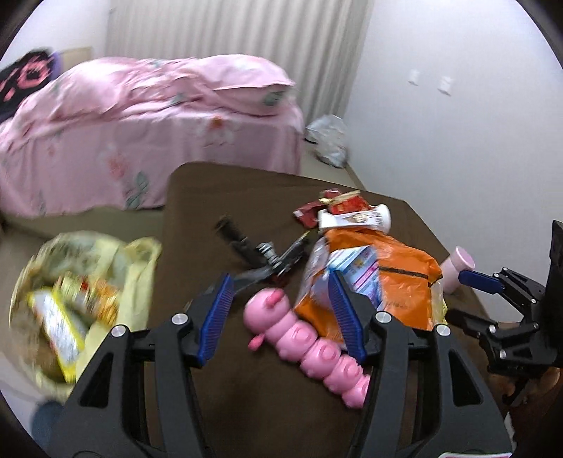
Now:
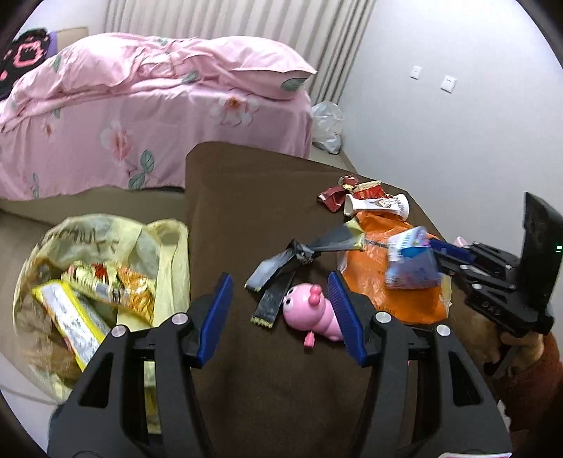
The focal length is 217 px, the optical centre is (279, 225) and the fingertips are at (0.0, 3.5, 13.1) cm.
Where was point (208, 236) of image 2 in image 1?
[177, 253]
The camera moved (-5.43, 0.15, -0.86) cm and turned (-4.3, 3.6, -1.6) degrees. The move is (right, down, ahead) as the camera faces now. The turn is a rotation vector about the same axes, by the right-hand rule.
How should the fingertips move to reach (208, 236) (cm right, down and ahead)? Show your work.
In image 1: (177, 253)
Lens distortion: too large to triangulate
Depth ≈ 20.6 cm
Right of the camera ≈ -7.0 cm
Down from the camera ≈ 1.1 cm
From the fingertips = (right, down, depth) − fingertips = (-7.0, 1.1, 20.6) − (0.0, 3.5, 13.1) = (-7.0, -2.4, 7.5) cm
Between the fingers? no
